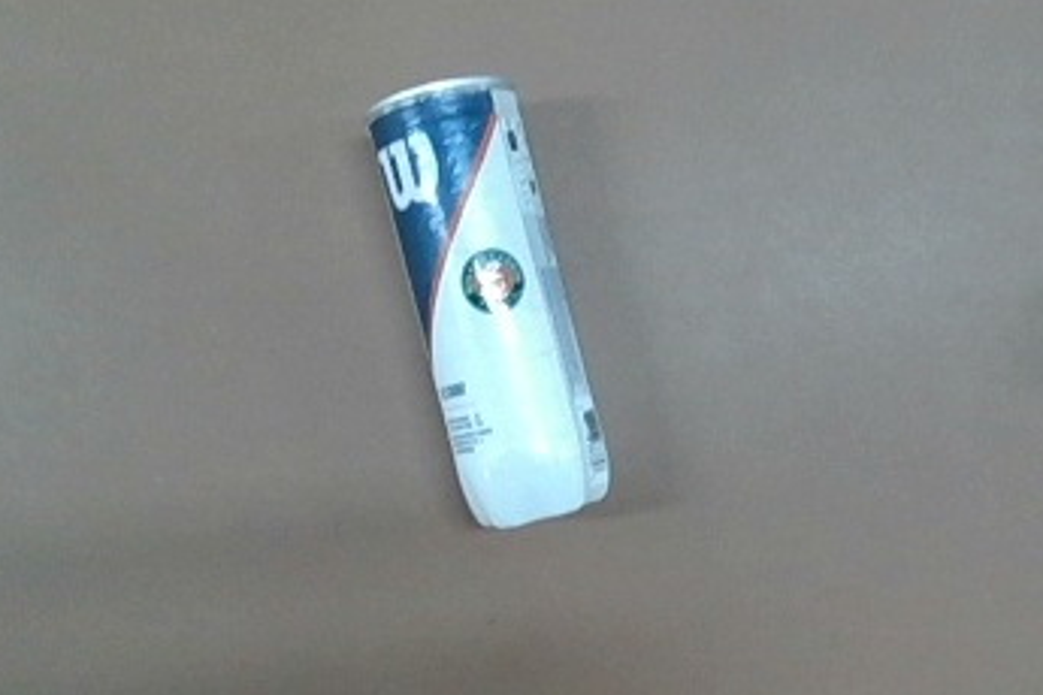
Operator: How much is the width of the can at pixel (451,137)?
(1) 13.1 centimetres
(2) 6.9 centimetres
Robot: 2
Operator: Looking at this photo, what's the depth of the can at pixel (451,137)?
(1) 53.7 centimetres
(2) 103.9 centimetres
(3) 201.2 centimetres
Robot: 1
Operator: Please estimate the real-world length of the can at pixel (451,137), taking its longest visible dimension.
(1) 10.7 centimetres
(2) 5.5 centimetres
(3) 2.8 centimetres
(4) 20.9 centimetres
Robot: 4
